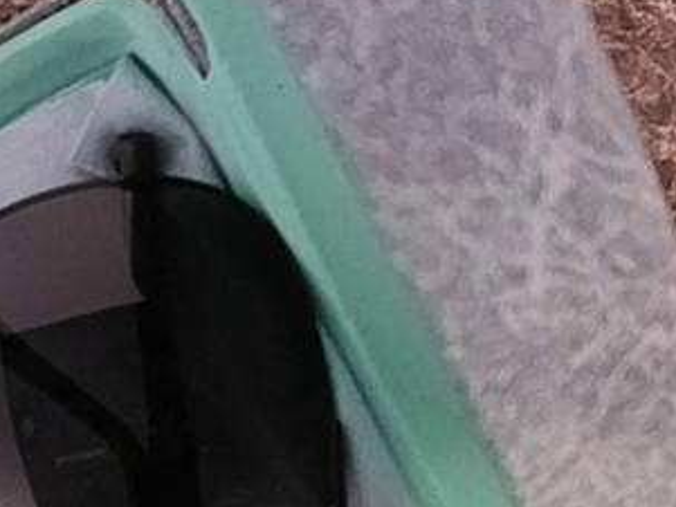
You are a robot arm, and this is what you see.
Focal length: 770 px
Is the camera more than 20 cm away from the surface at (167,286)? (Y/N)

N

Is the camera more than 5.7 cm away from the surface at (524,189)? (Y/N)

N

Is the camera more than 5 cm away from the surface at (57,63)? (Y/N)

Y

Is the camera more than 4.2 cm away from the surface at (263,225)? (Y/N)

Y

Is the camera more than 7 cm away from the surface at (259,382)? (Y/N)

Y

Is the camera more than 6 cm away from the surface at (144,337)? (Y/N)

Y

